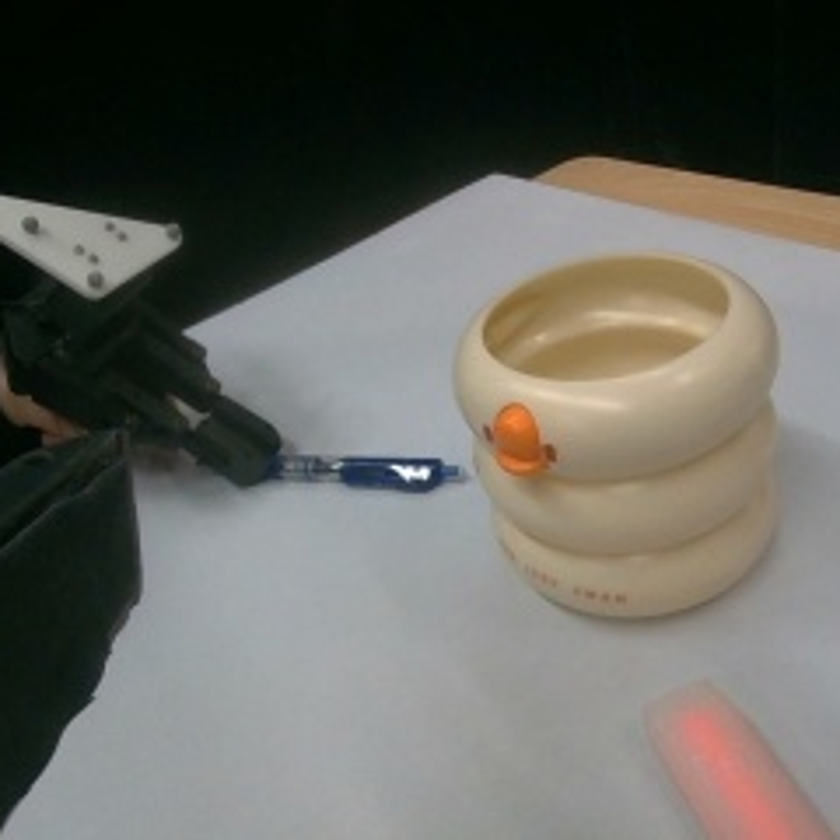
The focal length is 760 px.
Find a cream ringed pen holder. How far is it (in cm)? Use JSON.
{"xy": [561, 397], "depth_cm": 21.6}
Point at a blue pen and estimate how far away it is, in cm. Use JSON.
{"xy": [386, 474], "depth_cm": 35.7}
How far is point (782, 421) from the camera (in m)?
0.326
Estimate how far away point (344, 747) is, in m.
0.256
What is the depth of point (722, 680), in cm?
23.9
